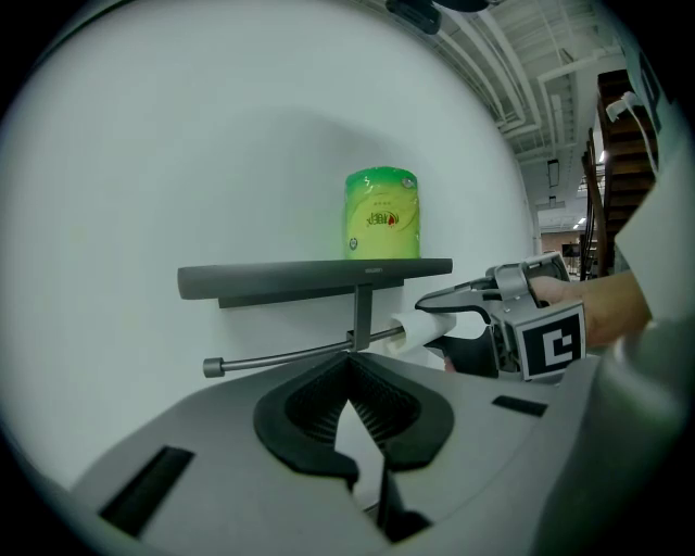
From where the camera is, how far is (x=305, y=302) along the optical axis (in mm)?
201

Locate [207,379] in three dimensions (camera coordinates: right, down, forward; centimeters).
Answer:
(-17.4, 13.0, 14.8)

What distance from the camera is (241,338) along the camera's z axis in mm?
168

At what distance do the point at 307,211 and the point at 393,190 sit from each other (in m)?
0.104

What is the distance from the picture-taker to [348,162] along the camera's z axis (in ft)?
0.691

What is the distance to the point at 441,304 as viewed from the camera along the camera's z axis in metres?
0.184

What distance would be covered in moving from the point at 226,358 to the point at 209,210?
17.5cm

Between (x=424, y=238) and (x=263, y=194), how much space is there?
276 millimetres

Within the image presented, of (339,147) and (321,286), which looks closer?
(321,286)

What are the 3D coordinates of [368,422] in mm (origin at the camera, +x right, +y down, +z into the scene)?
(14, 95, 85)

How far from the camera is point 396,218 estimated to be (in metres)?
0.156

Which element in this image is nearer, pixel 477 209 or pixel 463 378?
pixel 463 378

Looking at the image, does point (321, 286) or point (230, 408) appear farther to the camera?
point (321, 286)

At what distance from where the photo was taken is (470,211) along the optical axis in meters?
0.381

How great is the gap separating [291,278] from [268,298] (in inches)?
3.74

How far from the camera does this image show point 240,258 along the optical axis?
6.41 inches

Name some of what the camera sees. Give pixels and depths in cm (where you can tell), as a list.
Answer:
- rod (282, 354)
- post (362, 315): 14.6 cm

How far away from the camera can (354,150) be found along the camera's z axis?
0.214 metres
